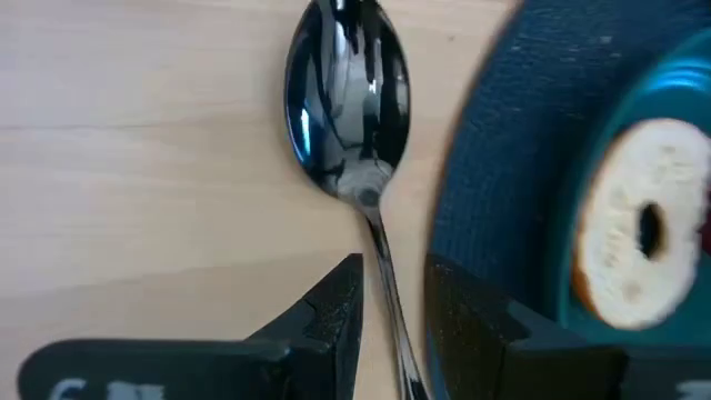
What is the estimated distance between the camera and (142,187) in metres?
0.12

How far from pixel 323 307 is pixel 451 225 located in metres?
0.10

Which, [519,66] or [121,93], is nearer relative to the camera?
[121,93]

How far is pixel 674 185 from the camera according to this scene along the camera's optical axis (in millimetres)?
193

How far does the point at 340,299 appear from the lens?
74mm

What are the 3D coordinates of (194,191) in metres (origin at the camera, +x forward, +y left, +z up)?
(0.128, 0.059, 0.004)

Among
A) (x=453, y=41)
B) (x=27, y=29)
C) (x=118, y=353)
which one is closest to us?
(x=118, y=353)

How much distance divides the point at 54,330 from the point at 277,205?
0.09 meters

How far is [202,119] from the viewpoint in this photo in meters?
0.12

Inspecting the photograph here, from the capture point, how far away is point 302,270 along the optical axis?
5.86 inches

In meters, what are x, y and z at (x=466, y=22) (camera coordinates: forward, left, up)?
(0.157, -0.047, 0.080)

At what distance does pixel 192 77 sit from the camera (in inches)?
4.80

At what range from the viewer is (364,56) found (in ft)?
0.40

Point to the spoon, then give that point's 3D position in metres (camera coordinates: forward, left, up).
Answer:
[349, 106], at (0.126, 0.003, 0.034)

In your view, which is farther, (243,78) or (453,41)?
(453,41)

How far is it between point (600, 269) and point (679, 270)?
0.07m

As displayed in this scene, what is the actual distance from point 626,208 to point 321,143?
159mm

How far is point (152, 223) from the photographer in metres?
0.12
